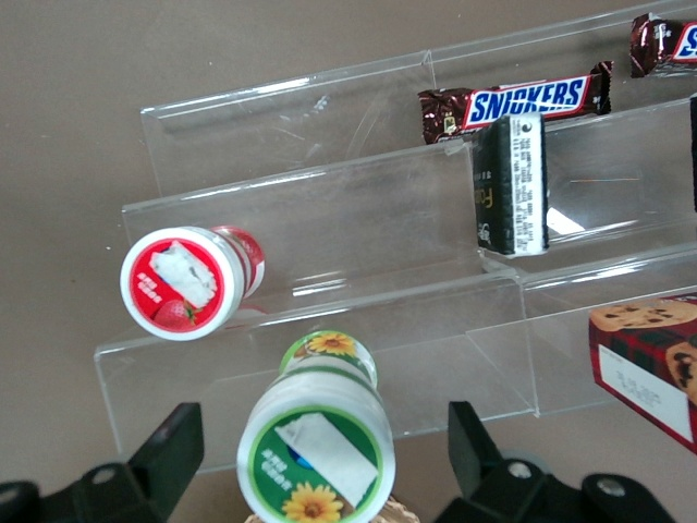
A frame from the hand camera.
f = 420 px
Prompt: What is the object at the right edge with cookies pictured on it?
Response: It is a cookie box.

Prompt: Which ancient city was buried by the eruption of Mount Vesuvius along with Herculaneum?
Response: Pompeii

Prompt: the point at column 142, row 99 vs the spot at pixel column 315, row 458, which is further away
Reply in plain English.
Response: Of the pair the point at column 142, row 99 and the spot at pixel column 315, row 458, the one farther out is the point at column 142, row 99.

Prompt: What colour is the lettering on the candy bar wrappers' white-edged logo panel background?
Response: Blue

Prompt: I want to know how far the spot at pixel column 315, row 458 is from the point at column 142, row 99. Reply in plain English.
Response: The point at column 142, row 99 lies at a distance from the spot at pixel column 315, row 458 of about 33.8 cm.

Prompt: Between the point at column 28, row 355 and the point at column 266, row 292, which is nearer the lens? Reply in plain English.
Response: The nearer to the camera, of the point at column 266, row 292 and the point at column 28, row 355, is the point at column 266, row 292.

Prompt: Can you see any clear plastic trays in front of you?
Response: Yes, there are.

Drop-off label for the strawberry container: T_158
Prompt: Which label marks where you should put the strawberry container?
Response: The strawberry container should go to the spot labelled T_158.

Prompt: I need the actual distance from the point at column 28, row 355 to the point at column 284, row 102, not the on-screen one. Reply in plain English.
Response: The point at column 28, row 355 and the point at column 284, row 102 are 32.2 cm apart.

